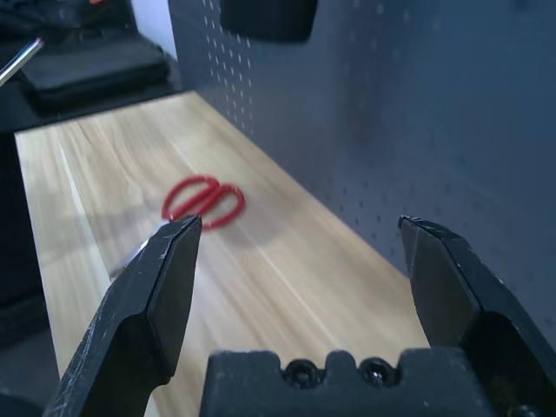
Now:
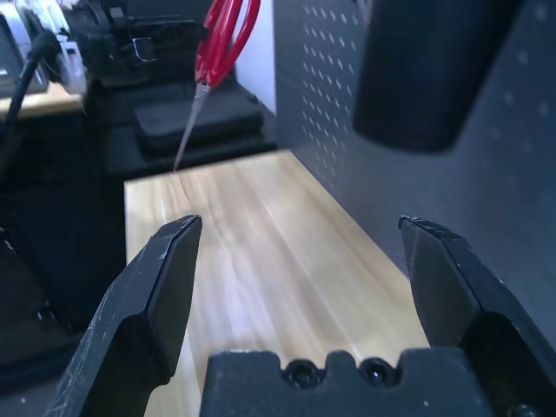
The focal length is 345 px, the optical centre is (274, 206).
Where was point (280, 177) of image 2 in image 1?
[186, 117]
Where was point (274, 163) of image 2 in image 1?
[180, 105]
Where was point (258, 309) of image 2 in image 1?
hidden
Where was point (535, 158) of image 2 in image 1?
[383, 56]
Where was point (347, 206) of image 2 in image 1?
[251, 136]
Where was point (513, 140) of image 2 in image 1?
[368, 43]
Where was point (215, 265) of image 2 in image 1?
[125, 200]
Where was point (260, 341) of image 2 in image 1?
hidden
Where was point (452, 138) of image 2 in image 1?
[308, 32]
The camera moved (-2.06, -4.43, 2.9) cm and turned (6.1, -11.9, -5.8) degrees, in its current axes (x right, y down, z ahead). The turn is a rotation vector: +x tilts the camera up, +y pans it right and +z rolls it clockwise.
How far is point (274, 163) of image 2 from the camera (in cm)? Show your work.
In image 1: (180, 105)
Lens distortion: small
Without the rotation = (180, 105) rotated by (-6.1, 11.9, 5.8) degrees = (263, 141)
Shift in y = 141 − 163 = -22 px
Pixels from centre = 141 − 206 = -65 px
Depth = (focal length × move down − pixels from centre × move ahead) / shift = (345 × (-4.43) − (-65) × 2.9) / (-22) = (-1528.35 − (-188.5)) / (-22) = -1339.85 / (-22) = 60.9 cm
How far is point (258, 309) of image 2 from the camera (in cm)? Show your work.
In image 1: hidden, so can't triangulate
Estimated depth ≈ 34.6 cm
